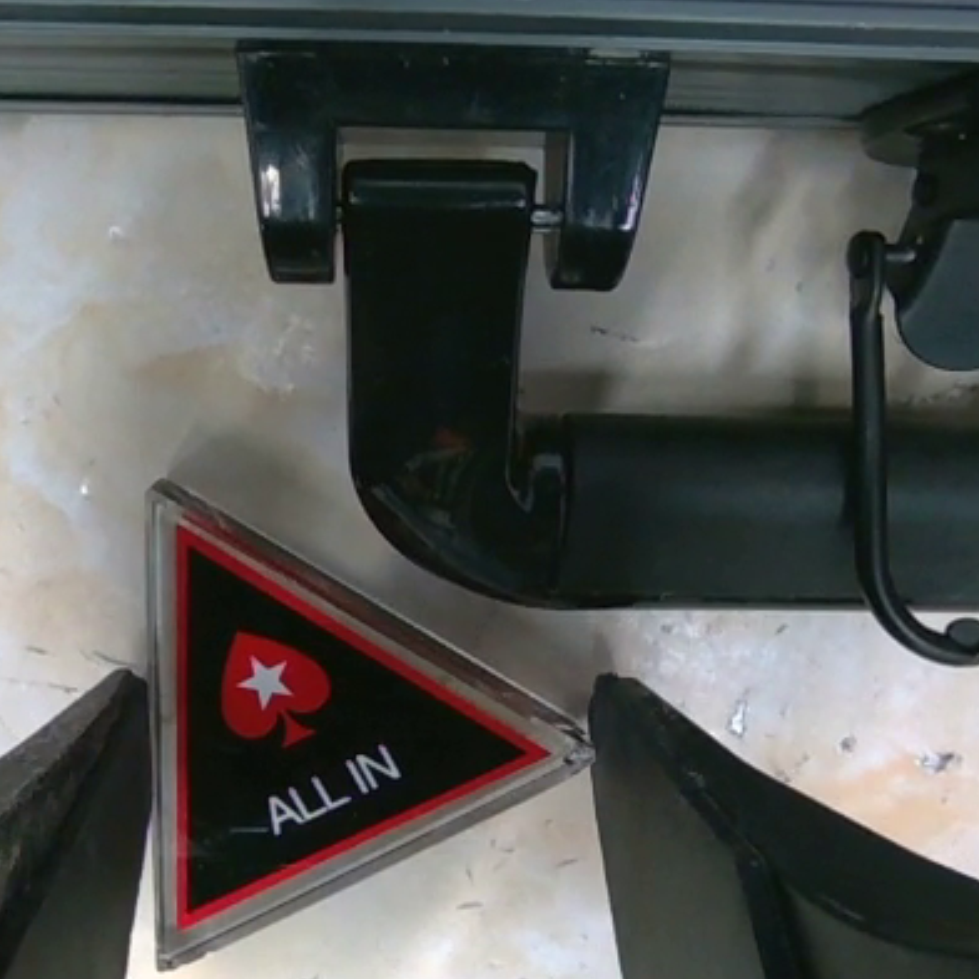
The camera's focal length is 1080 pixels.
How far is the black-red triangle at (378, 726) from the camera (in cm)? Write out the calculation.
Real span: about 4.3 cm
Opposite edges: (178, 726), (506, 726)
Span in pixels = 506 - 178 = 328 px
Distance from the camera = focal length * real span / span in pixels = 1080 * 4.3 / 328 = 14.2 cm
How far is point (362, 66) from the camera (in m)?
0.089
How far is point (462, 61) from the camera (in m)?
0.089
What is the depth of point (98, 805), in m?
0.113
